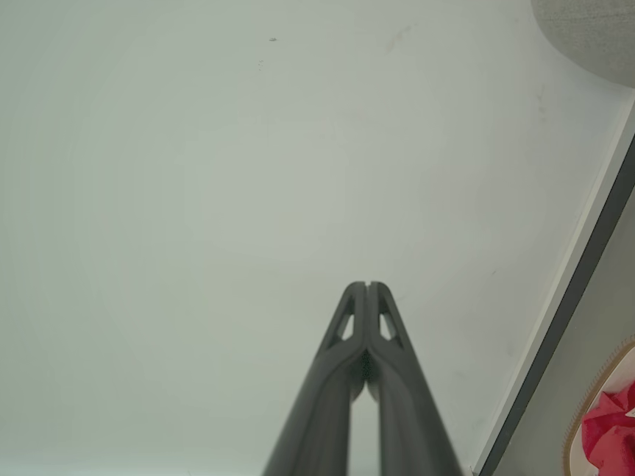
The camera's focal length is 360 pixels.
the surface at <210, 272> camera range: 0.671 m
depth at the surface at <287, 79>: 0.519 m
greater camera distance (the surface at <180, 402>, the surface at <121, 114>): the surface at <180, 402>
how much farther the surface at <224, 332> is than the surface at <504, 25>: 0.273 m
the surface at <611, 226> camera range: 0.565 m
